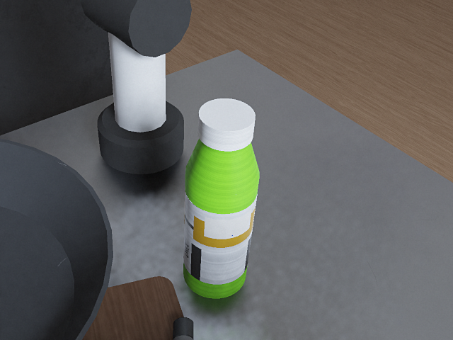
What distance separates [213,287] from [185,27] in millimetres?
181

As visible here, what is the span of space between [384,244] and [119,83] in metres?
0.229

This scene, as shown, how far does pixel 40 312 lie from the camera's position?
33.7 cm

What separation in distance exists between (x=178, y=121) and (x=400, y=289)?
211 millimetres

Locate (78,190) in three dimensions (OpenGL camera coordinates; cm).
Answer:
(-9.9, -1.4, -37.0)

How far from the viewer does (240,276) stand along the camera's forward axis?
357 millimetres

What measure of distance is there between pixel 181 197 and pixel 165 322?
0.377 ft

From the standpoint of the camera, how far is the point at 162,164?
0.443 metres

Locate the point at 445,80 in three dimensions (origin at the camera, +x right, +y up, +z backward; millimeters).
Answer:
(832, 340, -2093)

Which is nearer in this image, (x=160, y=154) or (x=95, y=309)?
(x=95, y=309)

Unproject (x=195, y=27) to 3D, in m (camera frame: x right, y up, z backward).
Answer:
(-0.128, 0.590, -2.289)

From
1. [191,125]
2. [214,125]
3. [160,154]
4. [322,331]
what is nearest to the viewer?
[214,125]

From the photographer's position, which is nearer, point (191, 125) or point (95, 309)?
point (95, 309)

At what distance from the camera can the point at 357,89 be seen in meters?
2.002

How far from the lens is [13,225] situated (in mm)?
389

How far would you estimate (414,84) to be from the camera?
6.741 feet

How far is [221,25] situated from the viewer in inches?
91.49

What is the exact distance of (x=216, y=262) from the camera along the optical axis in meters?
0.336

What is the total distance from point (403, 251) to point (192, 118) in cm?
22.2

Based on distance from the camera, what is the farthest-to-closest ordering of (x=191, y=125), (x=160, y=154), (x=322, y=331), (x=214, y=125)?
(x=191, y=125)
(x=160, y=154)
(x=322, y=331)
(x=214, y=125)

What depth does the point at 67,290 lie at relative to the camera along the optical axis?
35.1 centimetres

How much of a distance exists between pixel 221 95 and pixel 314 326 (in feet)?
0.874
